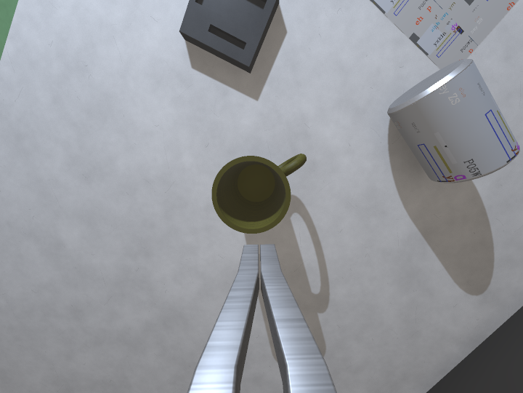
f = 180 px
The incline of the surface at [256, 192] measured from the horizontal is 0°.
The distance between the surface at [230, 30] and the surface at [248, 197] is 7.9 inches.
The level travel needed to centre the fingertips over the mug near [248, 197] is 1.0 inches.
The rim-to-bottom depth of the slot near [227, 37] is 0.2 inches.
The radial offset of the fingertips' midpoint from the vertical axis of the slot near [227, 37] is 7.9 inches.
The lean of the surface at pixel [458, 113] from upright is 68°.
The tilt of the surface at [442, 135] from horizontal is 48°.
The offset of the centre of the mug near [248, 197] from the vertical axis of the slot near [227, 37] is 7.0 inches.
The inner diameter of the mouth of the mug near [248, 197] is 2.5 inches.
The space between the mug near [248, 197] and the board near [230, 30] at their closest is 4.2 inches.
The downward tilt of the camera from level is 79°.
